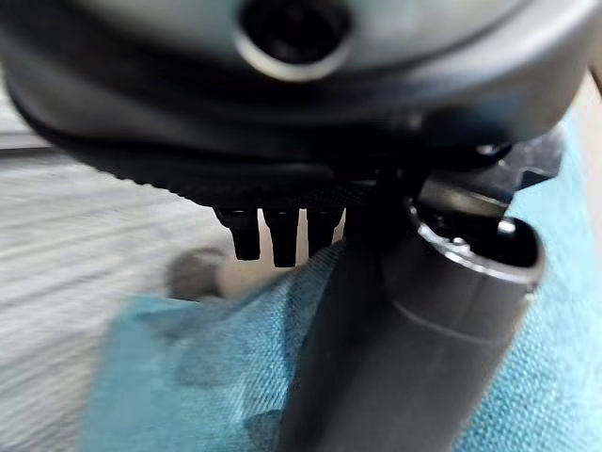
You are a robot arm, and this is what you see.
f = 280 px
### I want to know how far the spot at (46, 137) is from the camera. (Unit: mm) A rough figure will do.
Approximately 64 mm.

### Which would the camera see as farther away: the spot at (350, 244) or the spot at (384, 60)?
The spot at (350, 244) is the farther one.

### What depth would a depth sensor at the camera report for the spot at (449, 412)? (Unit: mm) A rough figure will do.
Around 78 mm.

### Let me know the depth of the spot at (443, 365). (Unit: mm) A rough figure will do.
74 mm from the camera.

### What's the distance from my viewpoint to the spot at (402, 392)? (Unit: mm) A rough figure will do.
Somewhere near 77 mm.

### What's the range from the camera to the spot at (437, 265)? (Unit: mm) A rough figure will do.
The spot at (437, 265) sits about 65 mm away.

